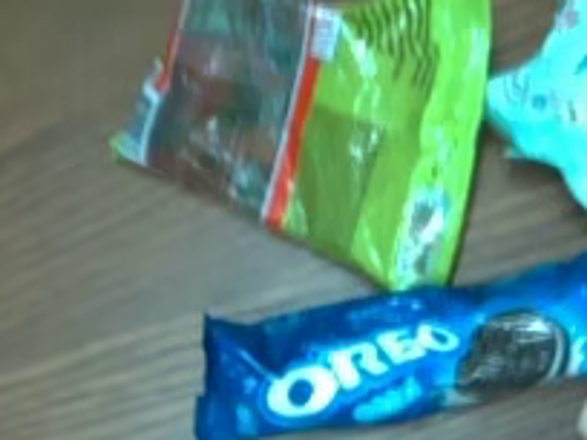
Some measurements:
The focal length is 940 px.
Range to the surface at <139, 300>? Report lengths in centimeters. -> roughly 45.2 centimeters
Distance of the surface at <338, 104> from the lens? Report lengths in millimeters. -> roughly 418 millimeters
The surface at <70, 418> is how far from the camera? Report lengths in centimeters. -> roughly 43.9 centimeters
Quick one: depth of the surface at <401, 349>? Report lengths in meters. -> roughly 0.399 meters
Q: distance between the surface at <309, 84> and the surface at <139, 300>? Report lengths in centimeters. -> roughly 13.2 centimeters
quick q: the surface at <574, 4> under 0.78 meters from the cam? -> yes
